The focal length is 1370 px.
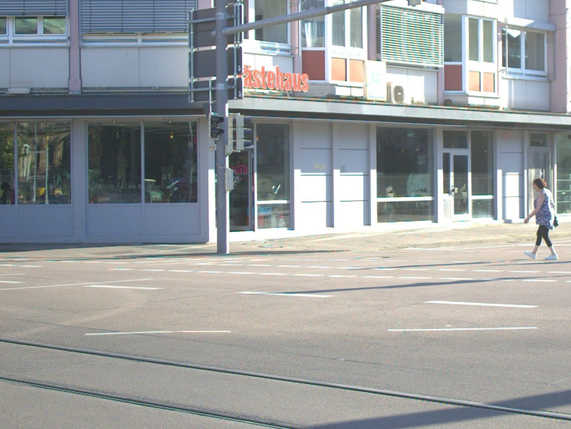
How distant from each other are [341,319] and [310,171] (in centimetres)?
2278

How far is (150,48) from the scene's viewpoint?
113 ft

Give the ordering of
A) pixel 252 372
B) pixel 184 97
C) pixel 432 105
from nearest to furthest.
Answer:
pixel 252 372
pixel 184 97
pixel 432 105

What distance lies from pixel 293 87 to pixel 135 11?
4499 millimetres

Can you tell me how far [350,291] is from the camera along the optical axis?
62.3 feet

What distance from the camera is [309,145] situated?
37606 millimetres

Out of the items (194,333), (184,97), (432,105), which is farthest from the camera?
(432,105)

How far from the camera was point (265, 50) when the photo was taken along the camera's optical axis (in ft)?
119

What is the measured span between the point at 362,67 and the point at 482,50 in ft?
20.2

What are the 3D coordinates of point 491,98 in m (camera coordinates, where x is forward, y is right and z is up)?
(43.18, 6.53, 3.66)

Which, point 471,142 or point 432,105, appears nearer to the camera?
point 432,105

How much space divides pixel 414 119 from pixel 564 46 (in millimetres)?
10195

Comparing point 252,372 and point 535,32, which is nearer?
point 252,372

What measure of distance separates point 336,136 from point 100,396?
93.7 ft

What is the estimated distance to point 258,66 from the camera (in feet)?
118

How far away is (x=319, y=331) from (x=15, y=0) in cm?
2268

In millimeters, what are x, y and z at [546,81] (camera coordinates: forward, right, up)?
(46681, 8970, 4545)

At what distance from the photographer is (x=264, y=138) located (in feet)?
119

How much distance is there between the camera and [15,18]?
3434 cm

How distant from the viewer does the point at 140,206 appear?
35.2 meters

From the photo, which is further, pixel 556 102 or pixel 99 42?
pixel 556 102

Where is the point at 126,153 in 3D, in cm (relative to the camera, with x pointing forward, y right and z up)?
(4009, -465, 176)

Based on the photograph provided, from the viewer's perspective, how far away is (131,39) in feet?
114
